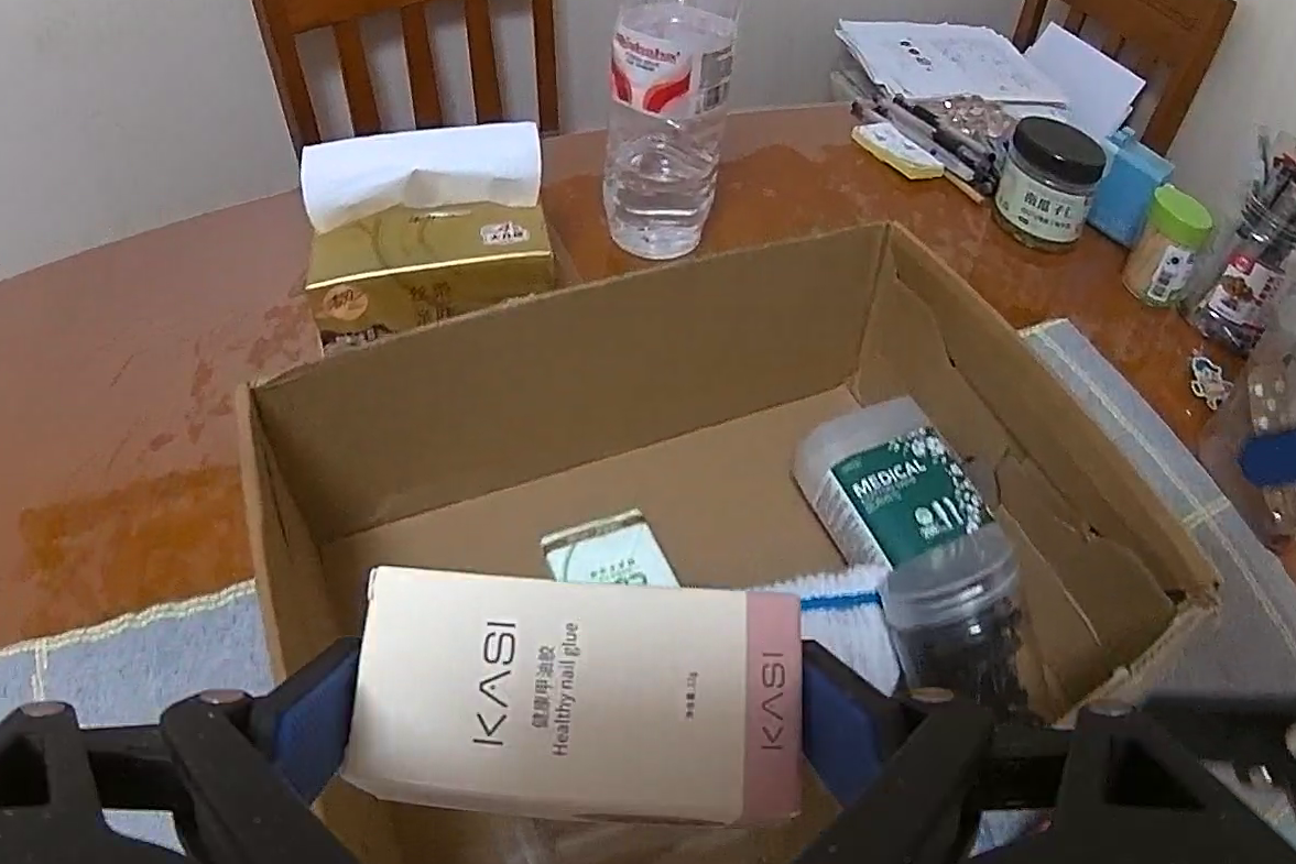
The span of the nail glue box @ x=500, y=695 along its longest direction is 7.3 cm.
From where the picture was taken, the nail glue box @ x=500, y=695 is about 13.0 cm away.
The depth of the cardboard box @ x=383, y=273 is 41.1 cm.
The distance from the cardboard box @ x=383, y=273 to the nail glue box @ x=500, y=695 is 32.5 cm.
